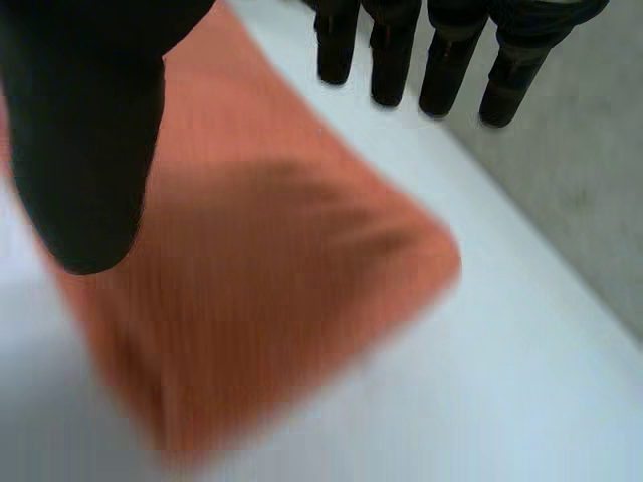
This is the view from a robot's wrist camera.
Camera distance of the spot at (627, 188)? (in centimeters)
51.4 cm.
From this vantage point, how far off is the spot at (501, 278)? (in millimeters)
366 mm.
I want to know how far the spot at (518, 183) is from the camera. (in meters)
0.598 m.
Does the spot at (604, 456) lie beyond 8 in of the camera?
Yep.
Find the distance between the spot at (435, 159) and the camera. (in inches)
19.5 in.
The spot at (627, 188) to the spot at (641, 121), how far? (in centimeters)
8.5 cm.
